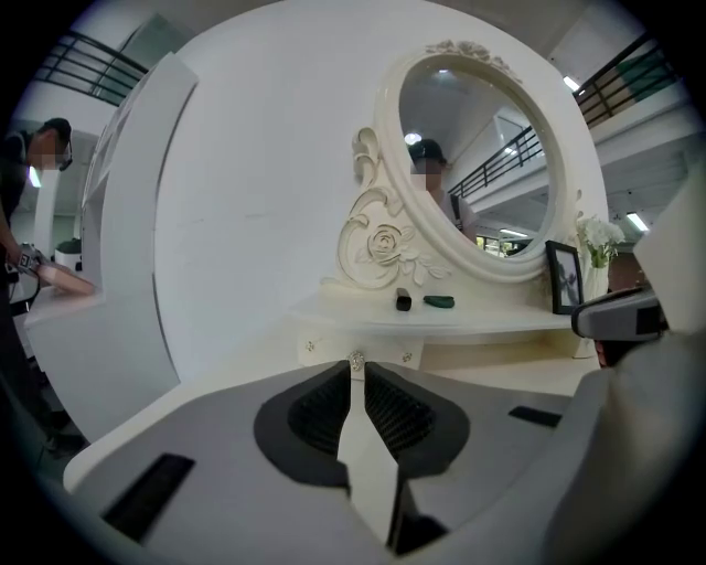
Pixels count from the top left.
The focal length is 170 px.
From the viewpoint of this photo, the crystal knob at (x=356, y=360) is 0.197 meters away.
Point (x=450, y=284) lies at roughly 0.294 meters from the camera.
Comparing point (x=289, y=227) and point (x=425, y=327), the more distant object is point (x=289, y=227).
The range from the camera to point (x=430, y=240) is 0.280 meters.
Between point (x=350, y=286) and the crystal knob at (x=356, y=360), the distance is 0.142 meters.
Point (x=321, y=268) has a depth from the camera of 0.351 meters.
Point (x=350, y=286) is at a depth of 0.307 meters.
The distance between the lens and point (x=234, y=167) is 0.355 meters.
